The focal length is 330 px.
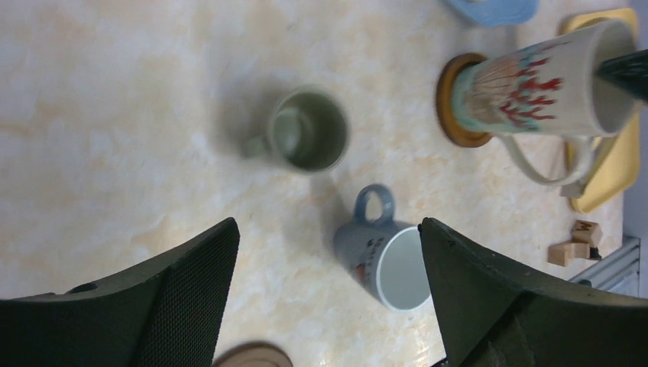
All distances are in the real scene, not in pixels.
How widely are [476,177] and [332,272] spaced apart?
22.5 cm

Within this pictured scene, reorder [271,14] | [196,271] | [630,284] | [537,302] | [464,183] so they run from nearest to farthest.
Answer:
[537,302]
[196,271]
[271,14]
[464,183]
[630,284]

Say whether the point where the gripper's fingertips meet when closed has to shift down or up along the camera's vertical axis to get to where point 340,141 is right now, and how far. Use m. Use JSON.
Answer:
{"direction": "up", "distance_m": 0.053}

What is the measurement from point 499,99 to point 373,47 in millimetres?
131

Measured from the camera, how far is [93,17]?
0.711 feet

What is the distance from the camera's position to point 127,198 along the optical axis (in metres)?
0.236

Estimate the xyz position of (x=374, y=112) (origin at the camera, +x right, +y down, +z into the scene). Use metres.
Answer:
(0.045, -0.071, 0.332)

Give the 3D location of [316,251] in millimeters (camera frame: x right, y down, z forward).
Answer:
(-12, 65, 315)

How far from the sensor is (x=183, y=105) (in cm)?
24.8

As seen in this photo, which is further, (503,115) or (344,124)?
(503,115)

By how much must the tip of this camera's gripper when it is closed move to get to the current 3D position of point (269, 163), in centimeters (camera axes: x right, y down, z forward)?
(-5.2, -3.7, 13.5)

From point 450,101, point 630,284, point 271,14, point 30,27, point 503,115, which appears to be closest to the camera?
point 30,27

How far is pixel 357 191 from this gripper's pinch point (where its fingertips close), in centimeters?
18.4

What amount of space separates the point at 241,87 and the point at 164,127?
6.7 cm

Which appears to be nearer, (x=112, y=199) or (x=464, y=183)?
(x=112, y=199)

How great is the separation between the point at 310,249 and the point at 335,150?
10.3cm

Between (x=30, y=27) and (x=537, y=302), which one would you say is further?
(x=30, y=27)

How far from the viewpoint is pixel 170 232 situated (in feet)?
0.826

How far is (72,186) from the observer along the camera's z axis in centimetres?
21.9

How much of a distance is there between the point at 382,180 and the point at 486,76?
146 mm

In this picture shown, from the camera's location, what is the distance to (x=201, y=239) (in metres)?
0.113

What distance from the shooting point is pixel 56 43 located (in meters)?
0.209

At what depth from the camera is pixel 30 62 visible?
0.669 feet

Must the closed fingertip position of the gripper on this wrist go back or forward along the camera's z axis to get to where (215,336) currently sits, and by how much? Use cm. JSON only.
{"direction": "back", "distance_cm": 3.0}

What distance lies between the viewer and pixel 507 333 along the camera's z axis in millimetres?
78

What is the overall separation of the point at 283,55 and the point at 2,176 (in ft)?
0.685

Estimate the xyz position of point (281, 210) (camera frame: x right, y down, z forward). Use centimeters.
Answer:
(-4.2, 2.4, 29.4)
